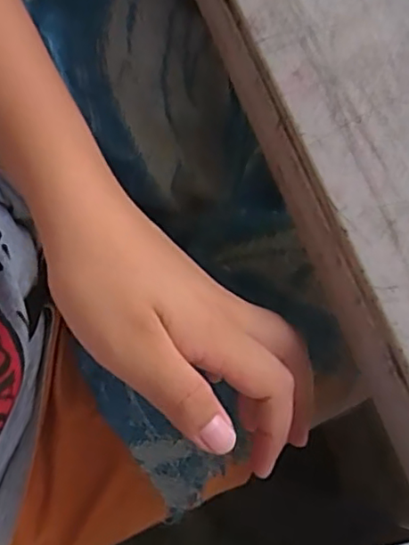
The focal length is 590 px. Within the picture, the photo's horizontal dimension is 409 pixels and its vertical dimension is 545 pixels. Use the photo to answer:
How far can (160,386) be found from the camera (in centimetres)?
22.5

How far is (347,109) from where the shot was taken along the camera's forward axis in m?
0.271

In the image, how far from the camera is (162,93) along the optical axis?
0.385 meters

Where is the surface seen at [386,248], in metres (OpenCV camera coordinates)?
(0.077, -0.012, 0.255)

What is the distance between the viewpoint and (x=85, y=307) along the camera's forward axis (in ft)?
0.747

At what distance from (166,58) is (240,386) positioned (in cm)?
22.9

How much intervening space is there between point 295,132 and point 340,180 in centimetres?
3.1

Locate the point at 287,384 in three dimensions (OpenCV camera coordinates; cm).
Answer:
(3.4, 4.5, 25.6)

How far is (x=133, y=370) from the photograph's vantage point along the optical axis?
227 millimetres

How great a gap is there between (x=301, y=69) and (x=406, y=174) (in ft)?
0.227

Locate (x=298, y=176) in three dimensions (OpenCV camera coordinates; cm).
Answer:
(4.4, -4.6, 27.5)

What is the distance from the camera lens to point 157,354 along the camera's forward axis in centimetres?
22.6

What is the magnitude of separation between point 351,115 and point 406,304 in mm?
89

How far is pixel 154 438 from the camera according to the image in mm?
382

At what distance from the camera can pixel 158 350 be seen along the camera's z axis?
0.745ft

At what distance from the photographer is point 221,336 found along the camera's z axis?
9.68 inches
